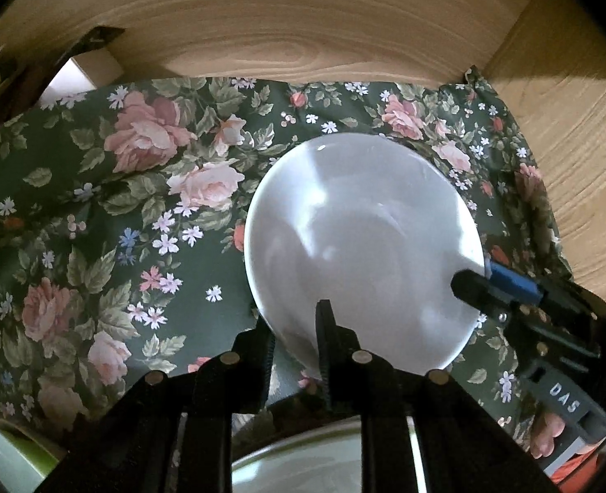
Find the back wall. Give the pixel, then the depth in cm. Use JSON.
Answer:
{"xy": [296, 34], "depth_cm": 16.3}

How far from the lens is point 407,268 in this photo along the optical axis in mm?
161

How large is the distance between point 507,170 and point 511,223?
3.14 inches

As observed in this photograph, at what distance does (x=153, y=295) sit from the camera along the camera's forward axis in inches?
5.15

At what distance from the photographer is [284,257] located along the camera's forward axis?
0.135 m

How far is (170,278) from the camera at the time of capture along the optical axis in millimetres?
137

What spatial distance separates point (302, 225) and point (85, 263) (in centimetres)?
15.2

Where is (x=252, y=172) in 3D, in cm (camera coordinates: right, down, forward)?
(-3.8, -5.5, 18.0)

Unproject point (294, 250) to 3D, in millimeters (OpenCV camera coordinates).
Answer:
(-5, 2, 141)

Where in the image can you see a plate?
(296,470)

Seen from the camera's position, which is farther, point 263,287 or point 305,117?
point 305,117

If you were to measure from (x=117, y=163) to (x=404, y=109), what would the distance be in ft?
0.976

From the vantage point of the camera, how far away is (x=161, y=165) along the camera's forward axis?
0.511ft

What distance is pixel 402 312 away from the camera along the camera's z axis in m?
0.148

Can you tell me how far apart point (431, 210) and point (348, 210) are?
0.195 feet

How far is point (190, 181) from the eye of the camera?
0.163m

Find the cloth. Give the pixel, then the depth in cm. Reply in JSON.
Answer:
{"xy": [91, 211], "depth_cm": 13.5}

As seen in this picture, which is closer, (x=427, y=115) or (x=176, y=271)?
(x=176, y=271)

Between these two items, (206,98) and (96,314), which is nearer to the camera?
(96,314)

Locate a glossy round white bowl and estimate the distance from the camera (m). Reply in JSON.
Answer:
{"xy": [362, 252], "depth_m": 0.160}

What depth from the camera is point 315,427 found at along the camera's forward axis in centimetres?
12.1
